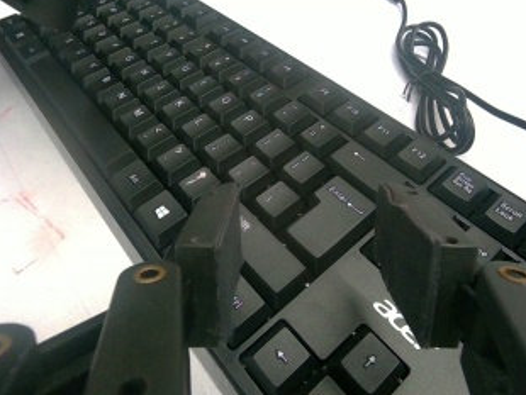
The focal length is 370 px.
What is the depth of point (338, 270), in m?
0.133
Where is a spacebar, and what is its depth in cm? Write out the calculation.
Location: (111, 153)
Edges: (64, 125), (93, 103)
Apparent size = √((93 - 64)² + (125 - 103)²) = 36 px
True size ≈ 1.8 cm
Depth = focal length × true size / apparent size = 370 × 1.8 / 36 = 18.5 cm
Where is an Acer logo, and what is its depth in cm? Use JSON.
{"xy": [386, 307], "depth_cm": 12.4}
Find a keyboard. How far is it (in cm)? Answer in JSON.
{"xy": [185, 109], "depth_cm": 18.4}
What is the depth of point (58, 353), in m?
0.061
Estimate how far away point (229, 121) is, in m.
0.182
